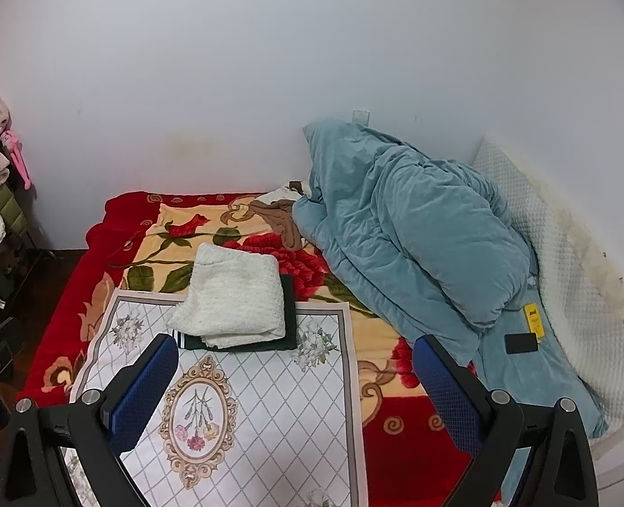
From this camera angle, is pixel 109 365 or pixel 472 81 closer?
pixel 109 365

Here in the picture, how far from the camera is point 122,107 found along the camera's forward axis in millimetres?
989

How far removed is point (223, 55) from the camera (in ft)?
3.066

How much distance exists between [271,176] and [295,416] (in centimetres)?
109.6

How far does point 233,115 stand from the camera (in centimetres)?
112.9

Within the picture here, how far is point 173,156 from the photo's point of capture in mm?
1214

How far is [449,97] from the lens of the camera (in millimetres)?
1109

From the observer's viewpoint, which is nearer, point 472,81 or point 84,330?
point 84,330

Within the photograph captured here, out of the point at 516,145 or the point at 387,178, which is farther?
the point at 516,145

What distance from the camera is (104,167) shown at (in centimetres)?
116.8

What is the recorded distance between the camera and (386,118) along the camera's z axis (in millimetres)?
1195

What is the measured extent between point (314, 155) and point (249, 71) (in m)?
0.483

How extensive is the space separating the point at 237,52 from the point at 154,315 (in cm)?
110.1

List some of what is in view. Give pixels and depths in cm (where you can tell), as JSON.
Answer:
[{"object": "mat", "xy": [252, 425], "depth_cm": 61.2}, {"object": "green garment", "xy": [290, 315]}, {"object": "white pillow", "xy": [570, 274]}, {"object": "black phone", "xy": [521, 343], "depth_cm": 75.8}]

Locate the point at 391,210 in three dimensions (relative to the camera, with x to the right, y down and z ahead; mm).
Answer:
(258, -139, 878)

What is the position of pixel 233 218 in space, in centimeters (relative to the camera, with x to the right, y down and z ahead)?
(-35.7, -16.1, 124.0)

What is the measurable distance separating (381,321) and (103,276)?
107.4cm

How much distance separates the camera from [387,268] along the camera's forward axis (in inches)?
34.26
